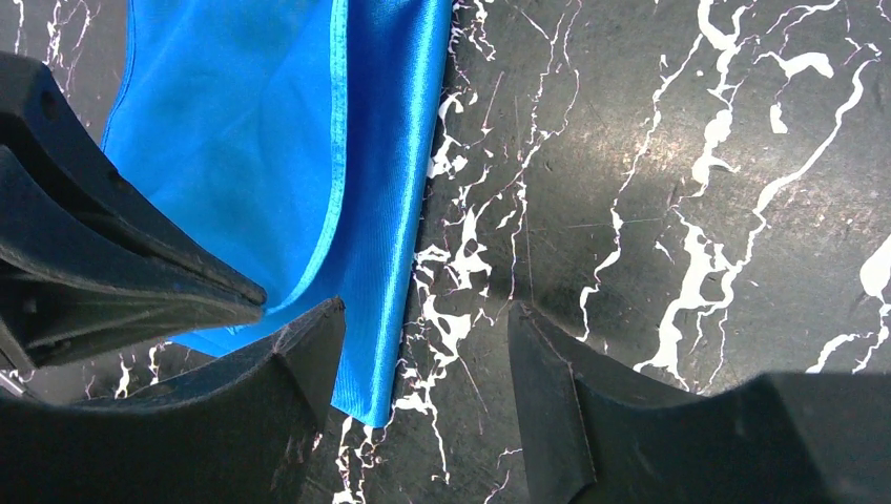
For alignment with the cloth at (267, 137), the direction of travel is left.
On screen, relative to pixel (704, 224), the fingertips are lower.
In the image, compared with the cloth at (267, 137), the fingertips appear lower.
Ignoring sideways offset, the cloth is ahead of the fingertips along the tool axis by 13.1 centimeters.
